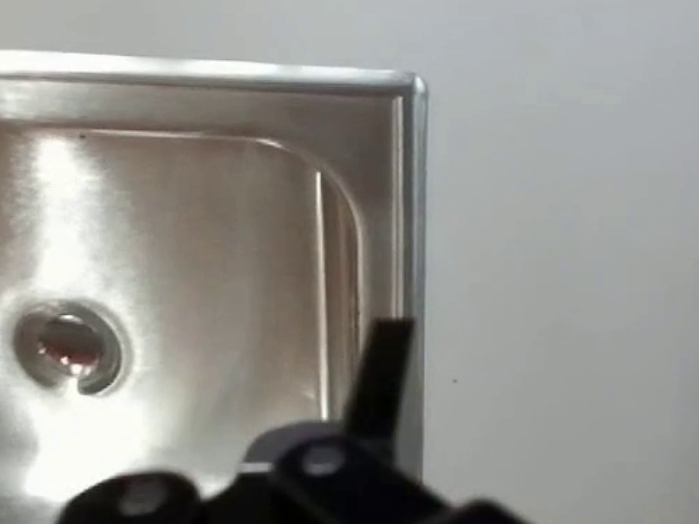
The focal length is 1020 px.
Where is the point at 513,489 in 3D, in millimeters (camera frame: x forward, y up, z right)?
(525, -118, 85)

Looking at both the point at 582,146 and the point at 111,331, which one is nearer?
the point at 582,146

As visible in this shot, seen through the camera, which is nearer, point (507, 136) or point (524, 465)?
point (507, 136)

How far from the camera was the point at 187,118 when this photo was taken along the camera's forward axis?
0.47m

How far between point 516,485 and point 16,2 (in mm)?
329

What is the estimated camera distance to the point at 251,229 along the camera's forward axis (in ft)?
1.99

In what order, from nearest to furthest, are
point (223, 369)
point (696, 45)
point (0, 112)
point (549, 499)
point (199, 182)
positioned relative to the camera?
point (696, 45)
point (0, 112)
point (549, 499)
point (199, 182)
point (223, 369)

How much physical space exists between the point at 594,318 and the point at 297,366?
21.9 cm

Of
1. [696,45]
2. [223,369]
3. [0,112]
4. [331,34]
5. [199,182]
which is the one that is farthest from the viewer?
[223,369]

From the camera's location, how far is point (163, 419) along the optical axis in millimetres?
678

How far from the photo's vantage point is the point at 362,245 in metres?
0.48

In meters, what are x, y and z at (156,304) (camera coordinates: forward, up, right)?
(0.645, -0.026, -0.114)

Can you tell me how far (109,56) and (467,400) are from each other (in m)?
0.23

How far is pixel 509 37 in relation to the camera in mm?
431

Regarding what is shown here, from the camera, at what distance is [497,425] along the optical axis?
1.681 ft

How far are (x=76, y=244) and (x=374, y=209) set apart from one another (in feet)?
0.78

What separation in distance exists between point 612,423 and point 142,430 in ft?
1.05

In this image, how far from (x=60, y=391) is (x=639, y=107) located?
426mm

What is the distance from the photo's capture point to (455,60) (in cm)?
44.0

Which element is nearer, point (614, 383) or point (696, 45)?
point (696, 45)

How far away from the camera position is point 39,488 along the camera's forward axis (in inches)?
27.97

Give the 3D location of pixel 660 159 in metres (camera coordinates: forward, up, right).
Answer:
(0.439, 0.046, 0.138)

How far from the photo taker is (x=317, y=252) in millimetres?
600
